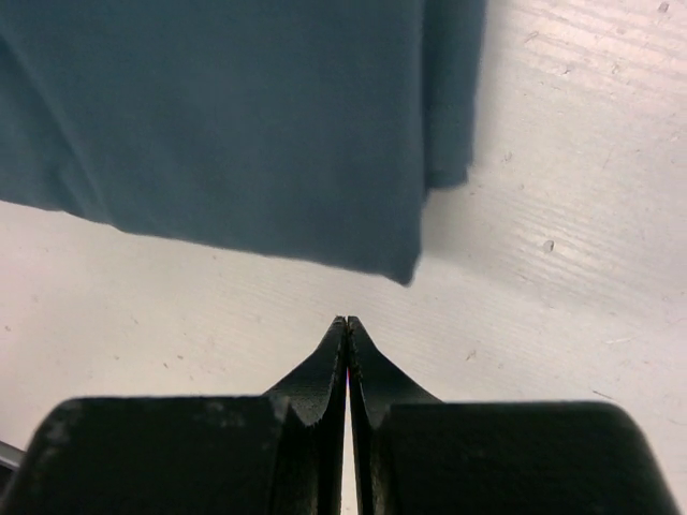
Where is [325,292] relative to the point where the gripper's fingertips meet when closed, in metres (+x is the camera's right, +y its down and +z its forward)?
(-0.011, -0.004, 0.057)

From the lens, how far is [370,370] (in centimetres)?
9.5

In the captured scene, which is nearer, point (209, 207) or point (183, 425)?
point (183, 425)

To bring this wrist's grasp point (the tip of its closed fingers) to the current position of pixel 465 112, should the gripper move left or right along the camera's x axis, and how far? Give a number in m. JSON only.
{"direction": "right", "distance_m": 0.042}

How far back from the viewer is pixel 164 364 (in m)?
0.261

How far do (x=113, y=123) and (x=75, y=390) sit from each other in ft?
0.712

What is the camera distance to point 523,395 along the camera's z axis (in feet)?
0.676

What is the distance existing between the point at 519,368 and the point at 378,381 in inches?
5.36

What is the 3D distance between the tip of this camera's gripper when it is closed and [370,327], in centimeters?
6.3

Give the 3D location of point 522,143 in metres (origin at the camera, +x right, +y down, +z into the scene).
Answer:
(0.063, -0.045, 0.155)

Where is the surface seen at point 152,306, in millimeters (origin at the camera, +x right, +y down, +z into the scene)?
(-114, 24, 241)

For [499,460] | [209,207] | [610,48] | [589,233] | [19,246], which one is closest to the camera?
[499,460]

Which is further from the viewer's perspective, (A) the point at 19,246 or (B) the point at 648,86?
(A) the point at 19,246

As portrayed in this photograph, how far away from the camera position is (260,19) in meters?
0.143

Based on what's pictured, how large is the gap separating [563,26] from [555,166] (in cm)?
4.6

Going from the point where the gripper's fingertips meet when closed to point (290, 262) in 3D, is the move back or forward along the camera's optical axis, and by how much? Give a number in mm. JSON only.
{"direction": "forward", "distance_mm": 54}

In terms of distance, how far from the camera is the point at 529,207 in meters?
0.165

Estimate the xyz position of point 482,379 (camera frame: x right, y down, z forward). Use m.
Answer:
(0.064, 0.057, 0.208)

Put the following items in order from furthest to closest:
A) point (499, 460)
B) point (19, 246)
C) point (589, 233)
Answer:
point (19, 246) > point (589, 233) > point (499, 460)

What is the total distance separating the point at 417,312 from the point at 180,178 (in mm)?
121

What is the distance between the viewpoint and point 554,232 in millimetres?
167

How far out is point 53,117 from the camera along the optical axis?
182mm

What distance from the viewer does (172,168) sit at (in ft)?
0.585

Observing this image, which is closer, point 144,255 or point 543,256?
point 543,256

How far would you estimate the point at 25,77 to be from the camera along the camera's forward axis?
17.5cm

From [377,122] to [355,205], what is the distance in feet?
0.110

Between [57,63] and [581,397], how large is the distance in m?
0.272
